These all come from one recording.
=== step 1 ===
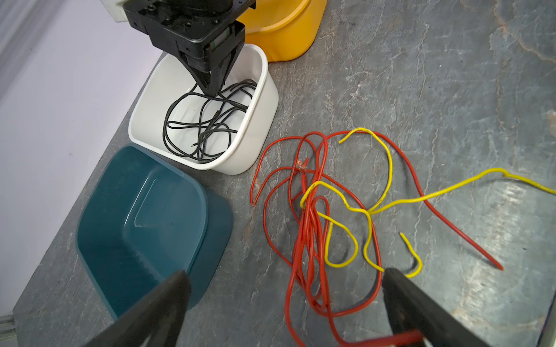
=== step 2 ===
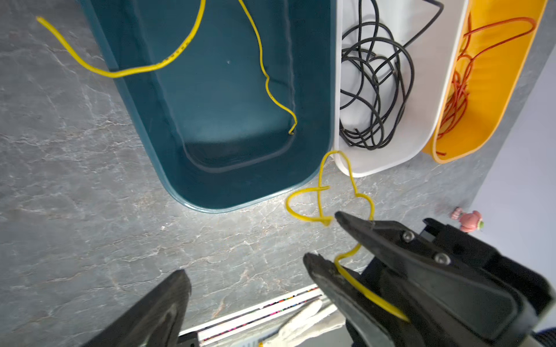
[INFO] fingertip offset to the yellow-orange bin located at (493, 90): right 34.3 cm / up 5.6 cm / forward 26.9 cm
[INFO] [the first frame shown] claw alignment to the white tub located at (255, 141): left 3.0 cm / up 0.7 cm
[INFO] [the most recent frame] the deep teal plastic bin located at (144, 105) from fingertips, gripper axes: left 10.2 cm / up 6.3 cm / forward 9.3 cm
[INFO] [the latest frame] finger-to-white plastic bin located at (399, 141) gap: 25.8 cm
